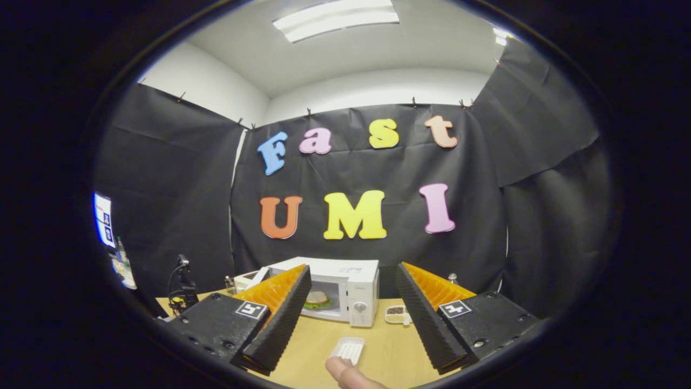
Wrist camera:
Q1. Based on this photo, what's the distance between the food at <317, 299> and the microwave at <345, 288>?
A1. roughly 184 mm

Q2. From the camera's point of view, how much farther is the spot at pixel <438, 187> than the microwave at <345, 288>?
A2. roughly 365 mm

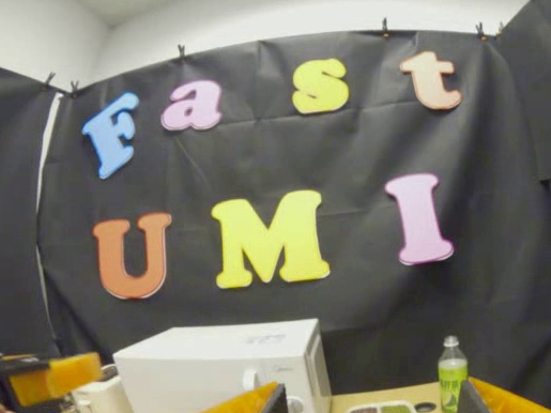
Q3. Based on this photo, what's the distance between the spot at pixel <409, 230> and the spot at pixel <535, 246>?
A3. roughly 411 mm

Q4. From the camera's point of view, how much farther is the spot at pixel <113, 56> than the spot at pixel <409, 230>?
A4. roughly 490 mm

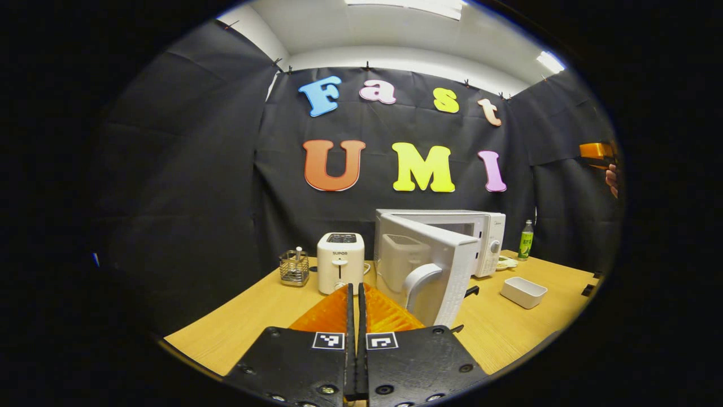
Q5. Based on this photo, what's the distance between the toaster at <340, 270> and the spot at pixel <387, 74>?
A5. roughly 1283 mm

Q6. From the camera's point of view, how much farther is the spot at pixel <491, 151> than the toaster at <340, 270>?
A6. roughly 426 mm

